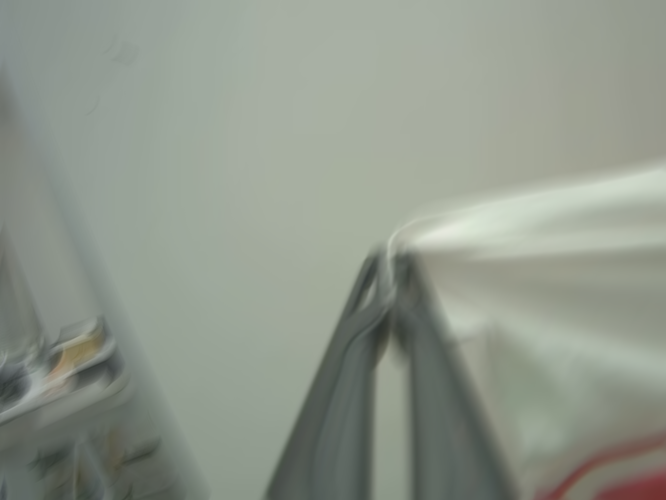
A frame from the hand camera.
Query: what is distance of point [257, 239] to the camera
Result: about 35.9 cm
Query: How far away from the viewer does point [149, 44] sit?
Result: about 32.8 cm
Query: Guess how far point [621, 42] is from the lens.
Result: about 29.3 cm
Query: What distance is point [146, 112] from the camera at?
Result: about 33.3 cm
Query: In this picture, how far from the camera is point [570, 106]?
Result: about 30.9 cm
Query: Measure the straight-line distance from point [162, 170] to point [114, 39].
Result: about 13.2 cm
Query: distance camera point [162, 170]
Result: about 34.3 cm
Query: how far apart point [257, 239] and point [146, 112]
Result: about 15.8 cm
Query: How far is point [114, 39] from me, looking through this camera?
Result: about 33.0 cm
